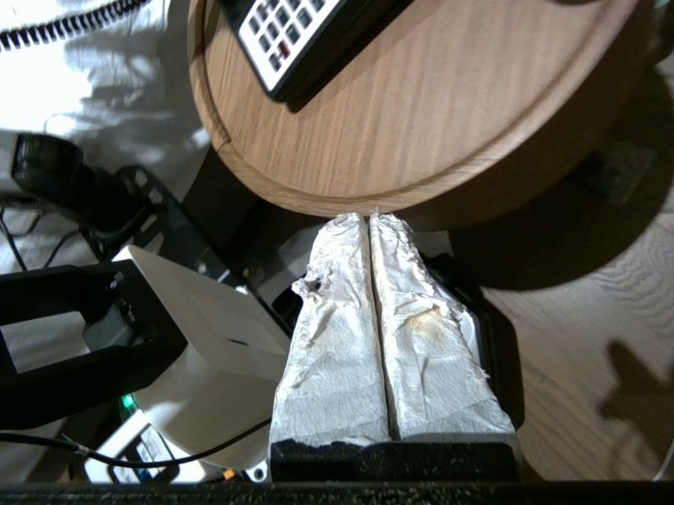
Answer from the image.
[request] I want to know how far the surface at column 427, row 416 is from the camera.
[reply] That's 7.0 cm.
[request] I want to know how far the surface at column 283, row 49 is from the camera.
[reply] That's 34.9 cm.
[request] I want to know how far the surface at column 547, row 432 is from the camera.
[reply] That's 82.7 cm.
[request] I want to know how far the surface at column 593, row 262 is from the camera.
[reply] That's 77.5 cm.
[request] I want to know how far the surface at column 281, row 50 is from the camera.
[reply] That's 35.2 cm.
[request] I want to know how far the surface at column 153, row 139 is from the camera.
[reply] That's 72.0 cm.
